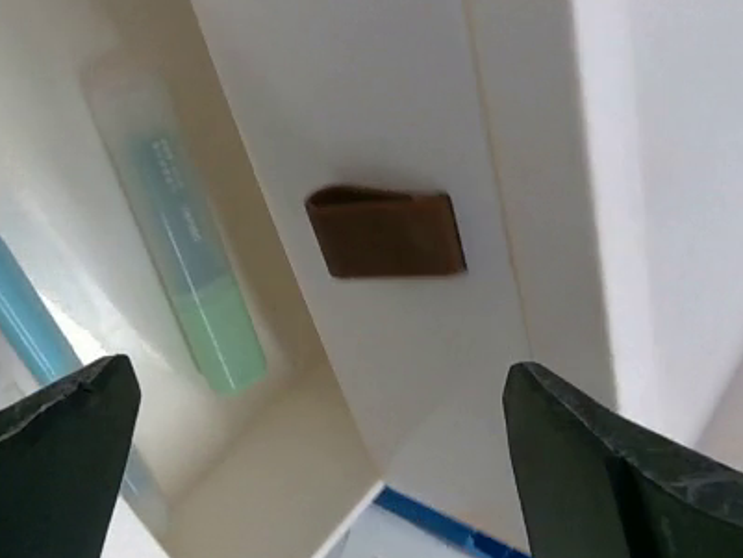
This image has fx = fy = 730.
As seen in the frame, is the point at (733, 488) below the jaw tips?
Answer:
Yes.
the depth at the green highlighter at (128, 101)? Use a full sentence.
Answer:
From the lens, the green highlighter at (128, 101) is about 23.3 centimeters away.
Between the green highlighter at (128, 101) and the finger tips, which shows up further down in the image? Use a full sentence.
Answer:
In the image, the finger tips appear further down.
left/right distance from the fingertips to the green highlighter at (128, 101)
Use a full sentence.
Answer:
The left/right gap between the gripper fingers and the green highlighter at (128, 101) measures 6.5 centimeters to the left.
